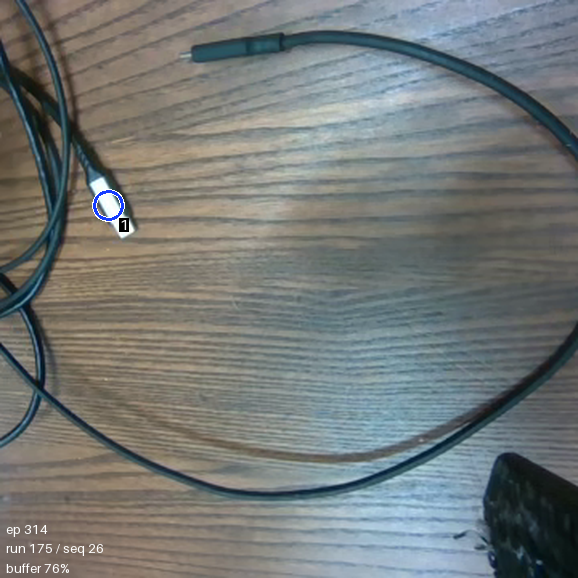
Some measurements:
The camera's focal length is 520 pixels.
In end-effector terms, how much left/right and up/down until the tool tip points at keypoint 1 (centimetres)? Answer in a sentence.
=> Shift 5.9 cm left and 0.7 cm up.
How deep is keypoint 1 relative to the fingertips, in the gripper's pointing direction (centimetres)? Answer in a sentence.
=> Keypoint 1 is 15.8 cm ahead.
